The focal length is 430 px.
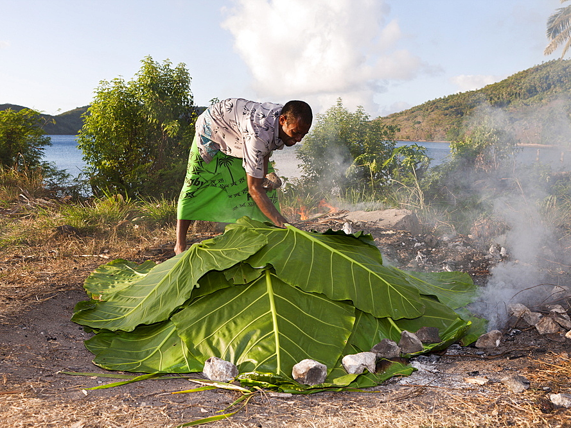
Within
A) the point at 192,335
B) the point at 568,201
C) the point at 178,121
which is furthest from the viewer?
the point at 178,121

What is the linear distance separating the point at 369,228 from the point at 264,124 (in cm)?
217

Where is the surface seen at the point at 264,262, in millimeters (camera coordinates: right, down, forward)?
(-107, 243, 2165)

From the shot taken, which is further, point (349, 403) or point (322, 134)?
point (322, 134)

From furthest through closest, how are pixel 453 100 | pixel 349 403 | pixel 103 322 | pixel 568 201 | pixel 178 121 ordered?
pixel 453 100 → pixel 178 121 → pixel 568 201 → pixel 103 322 → pixel 349 403

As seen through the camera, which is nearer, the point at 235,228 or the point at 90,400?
the point at 90,400

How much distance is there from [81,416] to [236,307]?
32.1 inches

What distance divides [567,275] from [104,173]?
5667 mm

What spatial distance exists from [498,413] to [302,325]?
0.88 meters

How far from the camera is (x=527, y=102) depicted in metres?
6.84

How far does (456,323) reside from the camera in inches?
89.6

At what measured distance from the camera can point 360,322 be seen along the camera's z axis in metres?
2.18

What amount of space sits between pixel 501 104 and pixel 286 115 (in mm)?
5614

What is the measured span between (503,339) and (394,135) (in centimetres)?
516

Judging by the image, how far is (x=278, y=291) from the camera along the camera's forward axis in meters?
2.16

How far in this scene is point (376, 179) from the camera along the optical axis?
6.66 meters

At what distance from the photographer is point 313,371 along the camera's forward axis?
183 centimetres

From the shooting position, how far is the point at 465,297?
107 inches

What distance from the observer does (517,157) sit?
20.1 feet

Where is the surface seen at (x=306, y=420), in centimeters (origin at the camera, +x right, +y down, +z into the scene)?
(7, 75, 155)

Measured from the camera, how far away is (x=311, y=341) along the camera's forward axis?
6.63 feet

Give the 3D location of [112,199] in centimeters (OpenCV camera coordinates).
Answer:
(-236, -20, 584)
